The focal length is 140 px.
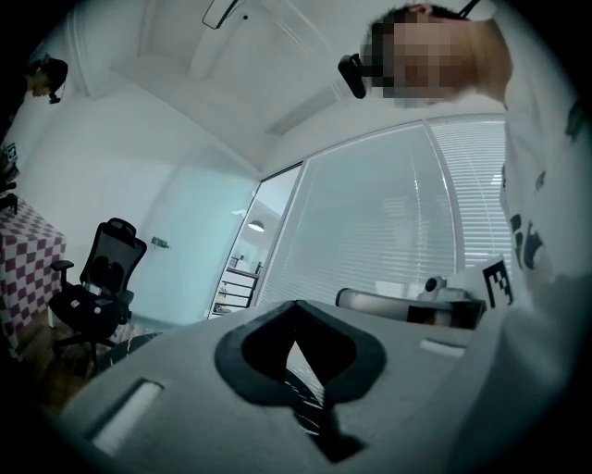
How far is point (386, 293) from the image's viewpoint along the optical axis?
0.529m

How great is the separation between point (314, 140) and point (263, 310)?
191.3cm

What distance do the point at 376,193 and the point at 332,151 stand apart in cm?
74.1

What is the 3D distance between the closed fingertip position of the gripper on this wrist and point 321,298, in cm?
68.2

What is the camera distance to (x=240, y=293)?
2.298 meters

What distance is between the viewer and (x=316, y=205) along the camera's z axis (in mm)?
1055

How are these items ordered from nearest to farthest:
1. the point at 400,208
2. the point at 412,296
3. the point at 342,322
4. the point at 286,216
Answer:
1. the point at 342,322
2. the point at 412,296
3. the point at 400,208
4. the point at 286,216

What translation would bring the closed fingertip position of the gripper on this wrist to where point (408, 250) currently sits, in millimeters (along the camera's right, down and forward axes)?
(509, 18, 429)

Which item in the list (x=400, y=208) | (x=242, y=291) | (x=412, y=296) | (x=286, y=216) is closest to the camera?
(x=412, y=296)

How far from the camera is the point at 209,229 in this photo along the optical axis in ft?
5.352

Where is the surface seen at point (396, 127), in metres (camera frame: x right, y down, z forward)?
(0.803, -0.860, 0.807)

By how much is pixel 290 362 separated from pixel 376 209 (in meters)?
0.993

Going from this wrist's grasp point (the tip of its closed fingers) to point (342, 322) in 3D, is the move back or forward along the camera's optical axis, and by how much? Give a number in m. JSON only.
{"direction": "back", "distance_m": 0.041}

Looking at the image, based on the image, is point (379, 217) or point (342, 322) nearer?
point (342, 322)

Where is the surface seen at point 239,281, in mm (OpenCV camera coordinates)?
(-987, 823, 2277)

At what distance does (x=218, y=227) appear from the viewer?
172.0 centimetres

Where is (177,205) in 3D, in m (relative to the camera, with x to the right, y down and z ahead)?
(-1.391, -0.350, 1.336)

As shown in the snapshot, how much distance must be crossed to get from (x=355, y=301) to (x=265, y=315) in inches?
2.84

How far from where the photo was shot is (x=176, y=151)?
1258mm

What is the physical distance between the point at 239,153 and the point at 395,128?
203.9cm

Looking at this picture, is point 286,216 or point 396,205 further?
point 286,216

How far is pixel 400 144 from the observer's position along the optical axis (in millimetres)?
748

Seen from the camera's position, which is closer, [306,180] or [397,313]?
[397,313]

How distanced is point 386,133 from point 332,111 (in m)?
1.281

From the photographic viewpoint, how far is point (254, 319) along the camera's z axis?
7.4cm

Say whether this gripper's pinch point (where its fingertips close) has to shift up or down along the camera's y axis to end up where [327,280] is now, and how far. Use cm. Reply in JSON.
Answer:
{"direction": "down", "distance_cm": 19.7}

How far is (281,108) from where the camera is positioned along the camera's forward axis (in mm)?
1942
